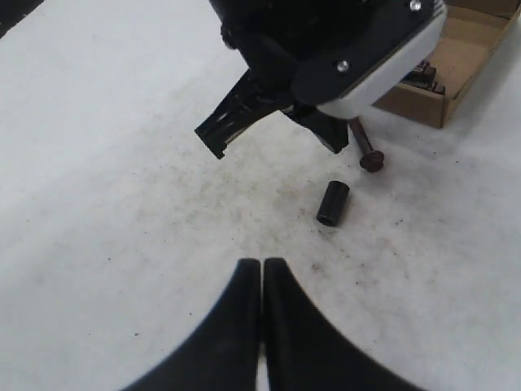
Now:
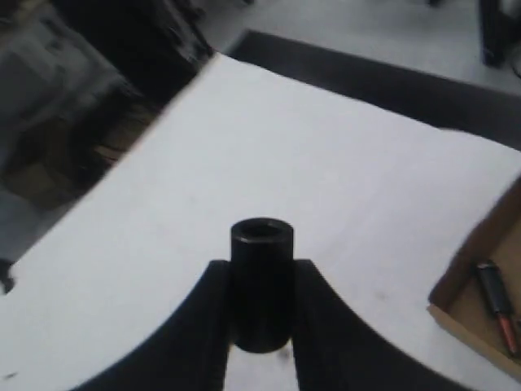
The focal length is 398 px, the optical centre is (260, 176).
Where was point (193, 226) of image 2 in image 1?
[119, 58]
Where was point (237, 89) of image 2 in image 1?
out of view
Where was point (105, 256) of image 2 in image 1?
[33, 94]
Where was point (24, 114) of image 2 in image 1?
out of view
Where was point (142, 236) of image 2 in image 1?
[69, 74]
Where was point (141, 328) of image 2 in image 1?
[73, 136]
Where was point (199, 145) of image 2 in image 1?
[123, 0]
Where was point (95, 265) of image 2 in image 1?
[24, 102]
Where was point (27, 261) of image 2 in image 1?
out of view
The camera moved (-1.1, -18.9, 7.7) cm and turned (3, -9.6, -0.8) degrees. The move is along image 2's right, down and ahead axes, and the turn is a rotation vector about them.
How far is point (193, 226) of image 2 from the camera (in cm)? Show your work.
Match in image 1: (119, 58)
Lens distortion: small
Without the rotation = (119, 58) rotated by (-3, 9.6, 0.8) degrees = (193, 83)
Disparity in y = 83 - 226 = -143 px
Pixels from centre = 83 - 176 = -93 px
Depth = (focal length * move down - pixels from centre * move ahead) / disparity = (398 * (-18.9) - (-93) * 7.7) / (-143) = (-7522.2 - (-716.1)) / (-143) = -6806.1 / (-143) = 47.6 cm
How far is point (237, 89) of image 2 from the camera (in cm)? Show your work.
Match in image 1: out of view, so can't triangulate
Estimated depth ≈ 60.0 cm
